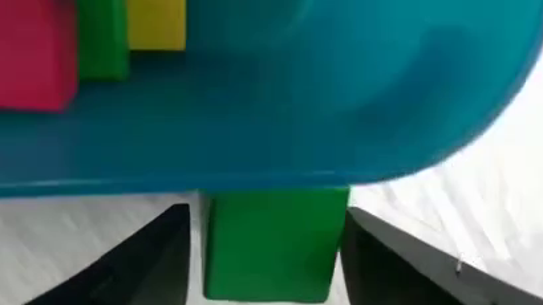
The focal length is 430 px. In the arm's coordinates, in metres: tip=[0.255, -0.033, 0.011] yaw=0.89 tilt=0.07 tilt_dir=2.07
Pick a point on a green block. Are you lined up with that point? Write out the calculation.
Green block: pixel (276, 243)
Spot straight below the gripper: (268, 225)
Error right in the image ≈ 0.002 m
Error up in the image ≈ 0.001 m
Image right, in the arm's axes = (cos(yaw), sin(yaw)) = (cos(0.89), sin(0.89)) = (0.629, 0.777)
Image up, in the arm's axes = (-sin(yaw), cos(yaw)) = (-0.777, 0.629)
Move = error right · image right + error up · image up = 0.002 · (0.629, 0.777) + 0.001 · (-0.777, 0.629) = (0.000, 0.002) m
New position = tip + move = (0.255, -0.033) + (0.000, 0.002) = (0.255, -0.031) m
Length of the move = √(0.000² + 0.002²) = 0.002 m
Lined up (within 0.02 m)? 0.002 < 0.02, so yes
